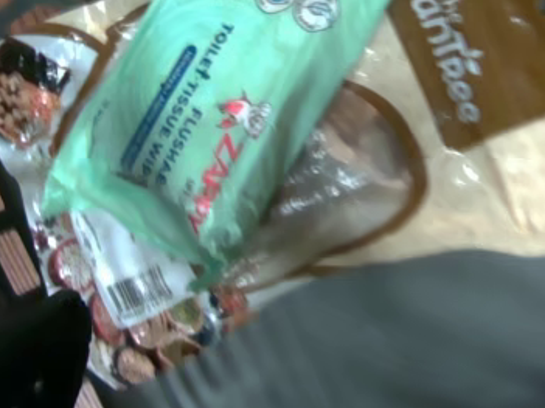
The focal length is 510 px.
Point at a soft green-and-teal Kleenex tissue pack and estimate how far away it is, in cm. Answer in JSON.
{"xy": [204, 109], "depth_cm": 15.5}
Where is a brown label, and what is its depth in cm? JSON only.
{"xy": [503, 53], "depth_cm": 16.9}
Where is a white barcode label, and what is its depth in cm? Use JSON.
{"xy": [142, 280], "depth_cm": 18.7}
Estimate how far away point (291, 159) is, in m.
0.168
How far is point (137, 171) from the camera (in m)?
0.158
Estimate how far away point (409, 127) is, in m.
0.167
